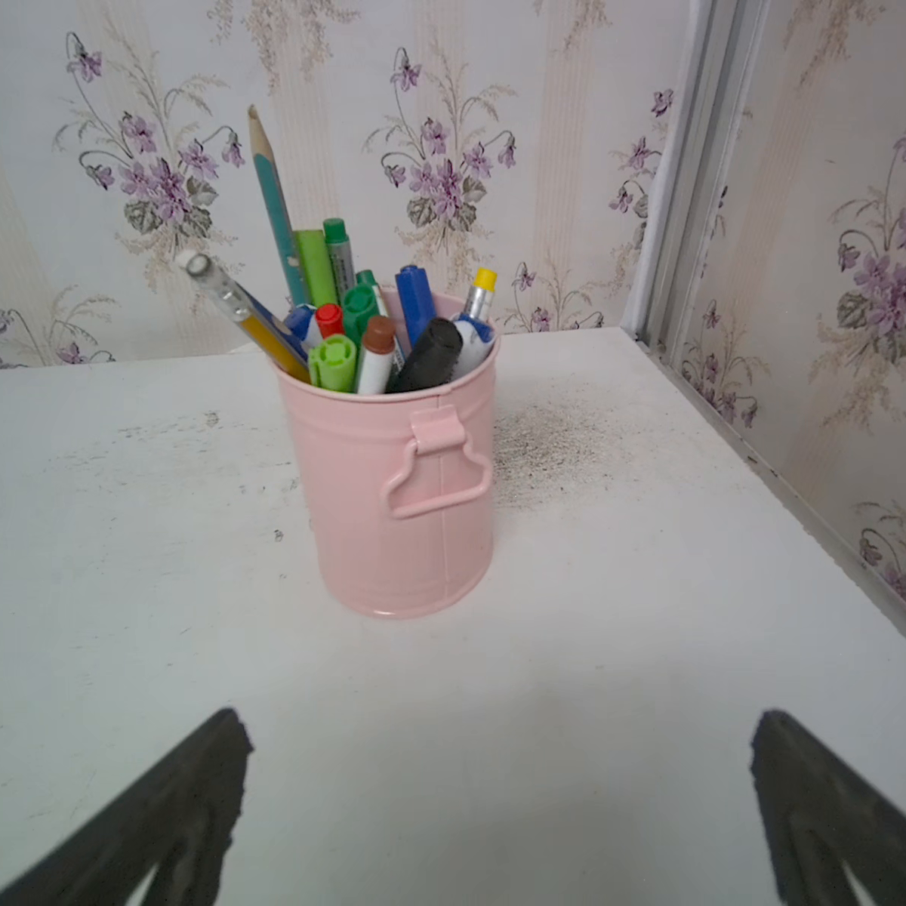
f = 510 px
left or right the pink pen cup located at column 402, row 485:
left
viewer distance to the pink pen cup located at column 402, row 485:
0.202m
